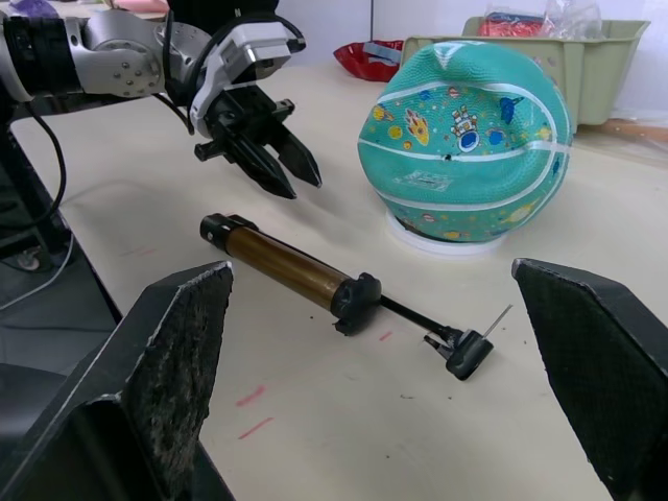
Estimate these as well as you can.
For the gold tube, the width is twenty-seven millimetres.
